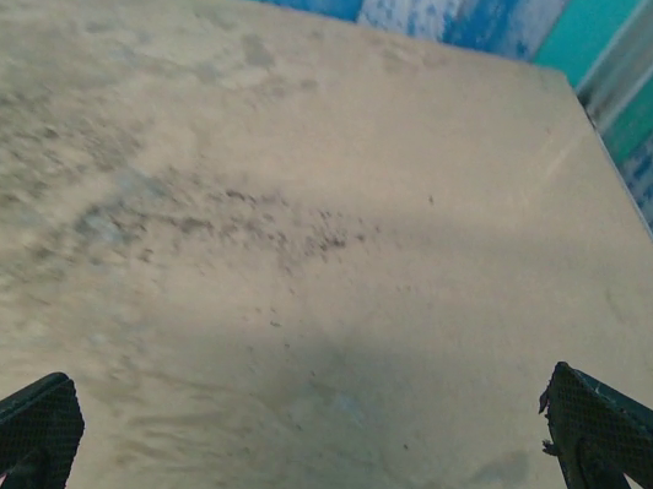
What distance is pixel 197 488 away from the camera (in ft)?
0.623

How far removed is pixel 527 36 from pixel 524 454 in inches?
16.34

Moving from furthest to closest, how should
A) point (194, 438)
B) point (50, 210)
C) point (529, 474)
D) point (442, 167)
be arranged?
point (442, 167) > point (50, 210) > point (529, 474) > point (194, 438)

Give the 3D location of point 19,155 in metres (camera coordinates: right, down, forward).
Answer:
(-0.178, -0.052, 0.268)

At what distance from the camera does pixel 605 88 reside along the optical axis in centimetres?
50.0

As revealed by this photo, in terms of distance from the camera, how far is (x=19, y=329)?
0.687ft

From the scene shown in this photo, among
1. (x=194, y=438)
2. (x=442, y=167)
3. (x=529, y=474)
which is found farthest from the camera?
(x=442, y=167)

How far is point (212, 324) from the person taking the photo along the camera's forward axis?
0.235 m

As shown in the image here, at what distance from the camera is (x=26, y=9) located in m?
0.354

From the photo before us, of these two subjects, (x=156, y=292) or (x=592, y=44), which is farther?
(x=592, y=44)

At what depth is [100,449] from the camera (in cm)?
18.9

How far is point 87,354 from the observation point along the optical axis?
21.1 cm

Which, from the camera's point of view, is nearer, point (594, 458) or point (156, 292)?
point (594, 458)

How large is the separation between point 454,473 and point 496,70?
38.6cm

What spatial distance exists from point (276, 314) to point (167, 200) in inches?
3.73

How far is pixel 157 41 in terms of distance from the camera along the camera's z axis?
36.8 cm

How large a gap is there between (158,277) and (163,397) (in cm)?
6.3

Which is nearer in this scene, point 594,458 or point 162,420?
point 594,458

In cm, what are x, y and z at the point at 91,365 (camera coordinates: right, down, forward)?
(-10.4, 5.4, 20.8)

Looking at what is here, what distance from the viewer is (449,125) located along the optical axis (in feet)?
1.282

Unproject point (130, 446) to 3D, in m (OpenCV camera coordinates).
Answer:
(-0.080, 0.082, 0.193)

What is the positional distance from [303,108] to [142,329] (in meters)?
0.208

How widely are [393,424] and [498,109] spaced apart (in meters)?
0.308
